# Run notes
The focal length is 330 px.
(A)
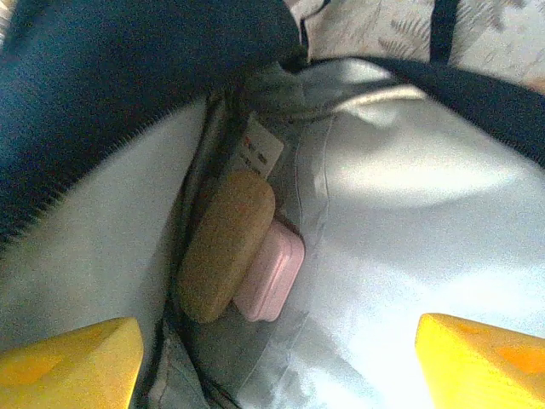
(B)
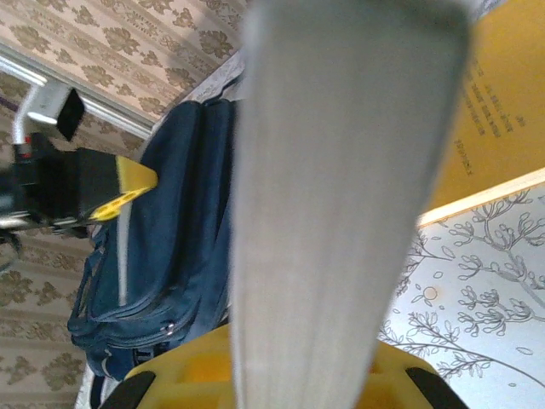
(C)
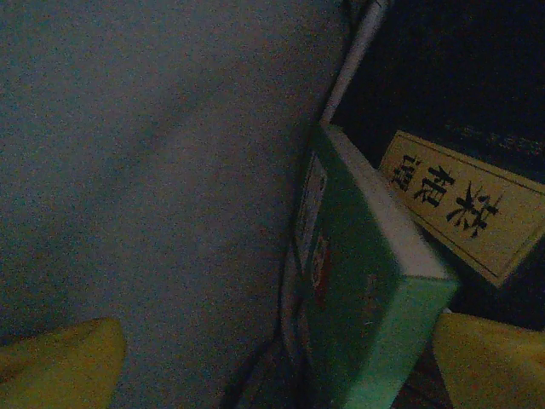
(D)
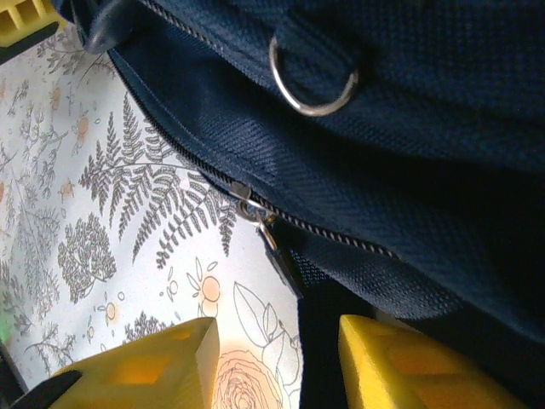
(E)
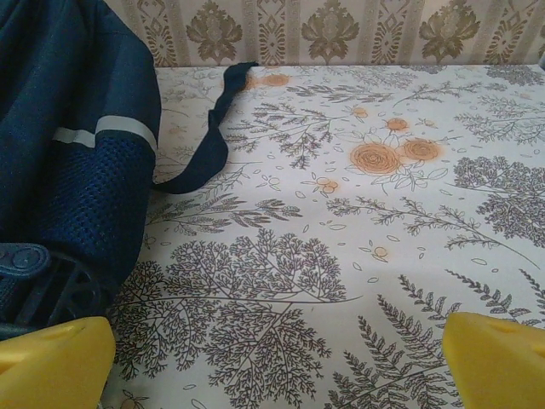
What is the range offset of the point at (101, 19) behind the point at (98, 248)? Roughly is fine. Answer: 0.08 m
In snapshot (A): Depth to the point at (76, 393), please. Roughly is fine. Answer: 0.06 m
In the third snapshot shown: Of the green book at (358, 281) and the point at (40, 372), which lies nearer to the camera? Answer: the point at (40, 372)
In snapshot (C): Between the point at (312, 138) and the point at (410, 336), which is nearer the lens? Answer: the point at (410, 336)
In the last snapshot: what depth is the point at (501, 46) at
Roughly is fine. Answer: 0.41 m
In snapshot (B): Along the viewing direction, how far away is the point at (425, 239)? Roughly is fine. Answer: 0.24 m
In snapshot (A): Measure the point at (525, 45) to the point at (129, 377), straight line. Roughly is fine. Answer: 0.32 m
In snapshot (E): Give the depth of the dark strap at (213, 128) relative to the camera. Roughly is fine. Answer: 0.29 m
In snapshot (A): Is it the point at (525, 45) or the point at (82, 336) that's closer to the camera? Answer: the point at (82, 336)
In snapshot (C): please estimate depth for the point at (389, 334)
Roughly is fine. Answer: 0.09 m
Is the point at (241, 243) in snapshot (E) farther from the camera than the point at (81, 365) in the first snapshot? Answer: yes
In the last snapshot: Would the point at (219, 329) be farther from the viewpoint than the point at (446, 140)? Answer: no
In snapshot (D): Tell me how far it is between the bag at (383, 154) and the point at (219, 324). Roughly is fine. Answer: 0.10 m
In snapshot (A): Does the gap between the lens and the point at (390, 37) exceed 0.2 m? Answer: yes
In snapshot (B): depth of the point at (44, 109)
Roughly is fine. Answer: 0.29 m
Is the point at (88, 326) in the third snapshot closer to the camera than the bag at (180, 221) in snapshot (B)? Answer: yes
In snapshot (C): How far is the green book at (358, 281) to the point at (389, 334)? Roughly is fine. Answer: 0.02 m
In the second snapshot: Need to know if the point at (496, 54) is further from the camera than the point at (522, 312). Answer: yes
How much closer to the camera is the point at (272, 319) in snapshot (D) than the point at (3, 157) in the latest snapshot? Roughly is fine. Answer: 0.02 m
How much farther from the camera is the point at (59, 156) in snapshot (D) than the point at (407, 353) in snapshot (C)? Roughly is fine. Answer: 0.14 m
